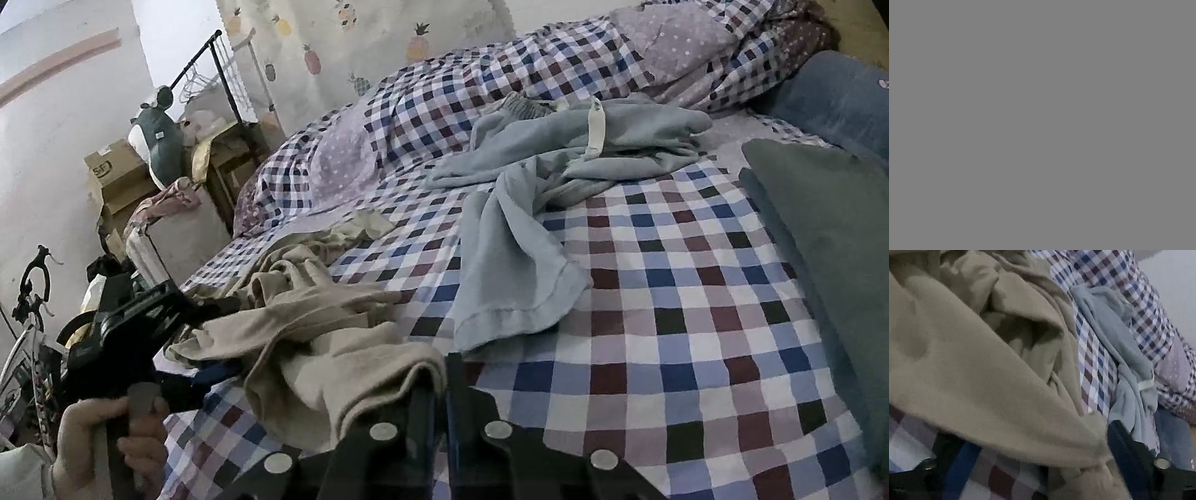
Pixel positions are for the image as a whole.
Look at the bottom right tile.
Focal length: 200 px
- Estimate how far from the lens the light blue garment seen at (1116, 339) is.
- 50.7 cm.
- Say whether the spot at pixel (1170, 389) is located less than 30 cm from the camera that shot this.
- No.
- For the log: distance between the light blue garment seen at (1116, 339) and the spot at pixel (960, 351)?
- 49.4 cm.
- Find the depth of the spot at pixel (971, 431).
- 8.0 cm.
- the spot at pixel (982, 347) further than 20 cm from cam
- No.
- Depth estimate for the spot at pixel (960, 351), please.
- 8.0 cm.
